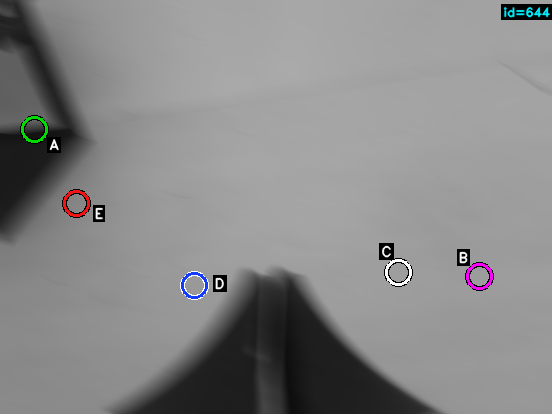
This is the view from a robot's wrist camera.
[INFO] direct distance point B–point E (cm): 42.8
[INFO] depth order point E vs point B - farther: point E
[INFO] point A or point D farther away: point A
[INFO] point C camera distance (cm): 34.9
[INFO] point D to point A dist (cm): 42.4
